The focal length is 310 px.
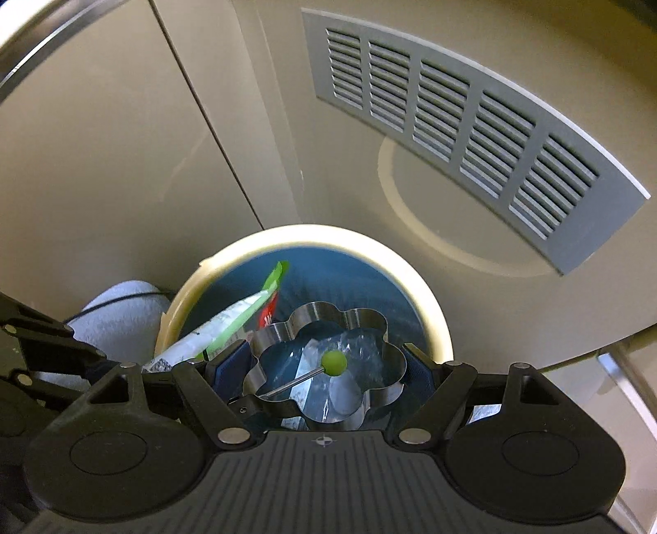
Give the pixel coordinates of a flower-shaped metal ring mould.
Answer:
[352,321]

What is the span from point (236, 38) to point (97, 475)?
33.6 centimetres

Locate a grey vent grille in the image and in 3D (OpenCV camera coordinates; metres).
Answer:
(464, 107), at (0.072, -0.090, 0.131)

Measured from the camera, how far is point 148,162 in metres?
0.266

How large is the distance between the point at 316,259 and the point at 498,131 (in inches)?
9.44

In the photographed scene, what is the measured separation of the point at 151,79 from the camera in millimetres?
203

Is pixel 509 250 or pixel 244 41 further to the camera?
pixel 244 41

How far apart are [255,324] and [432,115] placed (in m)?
0.187

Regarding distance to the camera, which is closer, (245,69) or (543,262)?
(543,262)

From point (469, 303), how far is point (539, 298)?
9.2 cm

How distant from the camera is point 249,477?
1.78 inches

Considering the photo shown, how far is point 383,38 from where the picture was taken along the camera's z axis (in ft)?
0.433

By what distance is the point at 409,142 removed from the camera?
0.614 ft

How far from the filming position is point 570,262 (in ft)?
0.448

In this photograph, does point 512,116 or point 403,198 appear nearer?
point 512,116

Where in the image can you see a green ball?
[334, 363]

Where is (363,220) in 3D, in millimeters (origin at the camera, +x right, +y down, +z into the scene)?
(40, -65, 336)

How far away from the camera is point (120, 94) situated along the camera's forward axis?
191 mm

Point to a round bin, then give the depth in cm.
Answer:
[431,311], 26.8 cm

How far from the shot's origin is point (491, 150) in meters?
0.139

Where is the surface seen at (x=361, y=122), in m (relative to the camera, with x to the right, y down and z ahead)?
(0.026, -0.119, 0.213)
